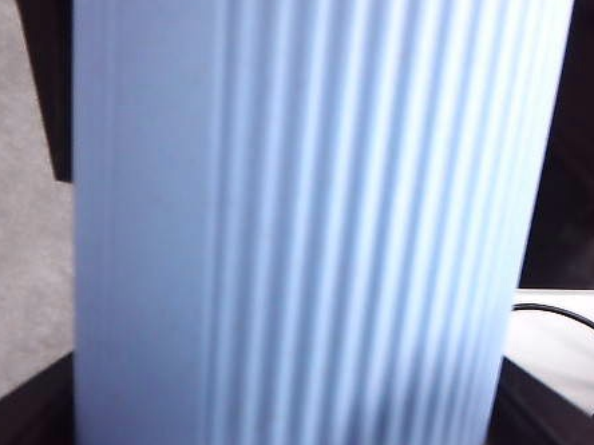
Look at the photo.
Give me the depth of the point at (301, 166).

Estimated at 0.060 metres.

The point at (399, 191) is how far from the camera?

Depth: 0.063 metres.

Would the point at (47, 174) be farther from the viewpoint than the point at (79, 221)? Yes or no?

Yes

Report the depth value at the point at (246, 373).

0.065 metres from the camera.

I need the actual distance from the point at (399, 191) to the point at (107, 429), not the on-screen one.

roughly 0.045 metres

What's the distance from my viewpoint to the point at (2, 417)?

Its depth is about 0.089 metres.

Distance, the point at (2, 417) to the point at (47, 174)?

Straight line: 0.294 metres.

So how far away from us is the point at (107, 429) in this picture?

Around 0.074 metres.

